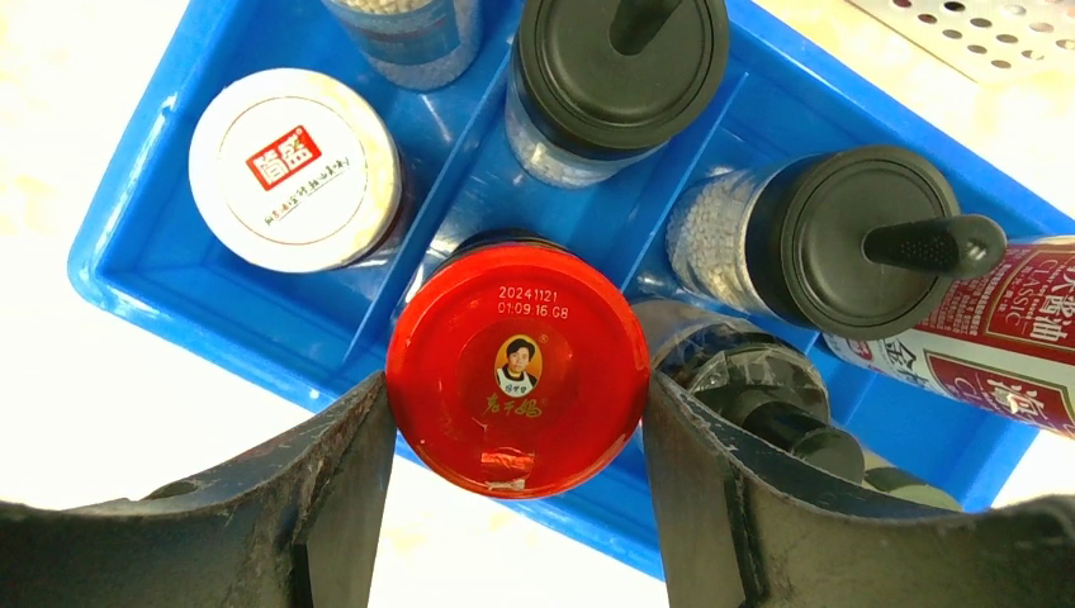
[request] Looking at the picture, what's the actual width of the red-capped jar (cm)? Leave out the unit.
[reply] 6.3
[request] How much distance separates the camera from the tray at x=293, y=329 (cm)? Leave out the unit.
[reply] 22.3
